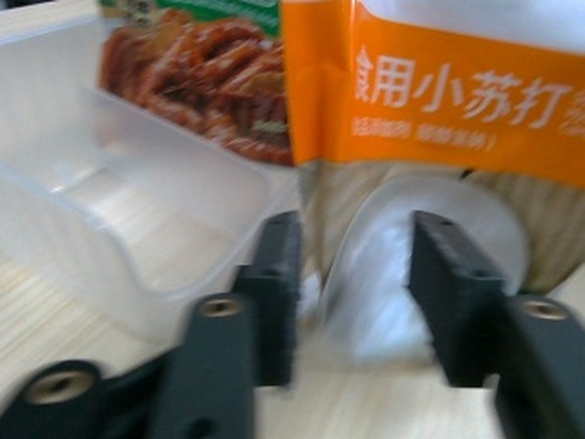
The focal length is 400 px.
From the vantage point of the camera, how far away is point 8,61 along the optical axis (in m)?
0.204

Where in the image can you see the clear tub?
(72,165)

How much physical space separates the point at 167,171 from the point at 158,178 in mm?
12

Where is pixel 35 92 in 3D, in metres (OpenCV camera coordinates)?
(-0.138, -0.069, 0.224)

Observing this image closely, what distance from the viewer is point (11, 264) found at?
0.712 ft

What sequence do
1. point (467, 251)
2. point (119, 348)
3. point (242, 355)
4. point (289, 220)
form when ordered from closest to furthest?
point (242, 355) → point (467, 251) → point (289, 220) → point (119, 348)

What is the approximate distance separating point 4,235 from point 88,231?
0.270 ft

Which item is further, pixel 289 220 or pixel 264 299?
pixel 289 220

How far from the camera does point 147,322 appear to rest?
0.185 m

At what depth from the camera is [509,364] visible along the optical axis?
6.6 centimetres

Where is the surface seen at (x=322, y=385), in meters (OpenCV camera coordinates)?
(0.015, 0.083, 0.199)

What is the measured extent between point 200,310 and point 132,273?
8.8cm

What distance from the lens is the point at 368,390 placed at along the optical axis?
0.658 ft

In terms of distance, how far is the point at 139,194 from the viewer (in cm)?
26.7

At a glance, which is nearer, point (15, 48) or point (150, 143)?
point (15, 48)

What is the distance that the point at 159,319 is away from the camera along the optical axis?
18.0 centimetres

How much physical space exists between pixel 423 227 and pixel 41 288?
0.199 meters

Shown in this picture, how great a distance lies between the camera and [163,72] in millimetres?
245
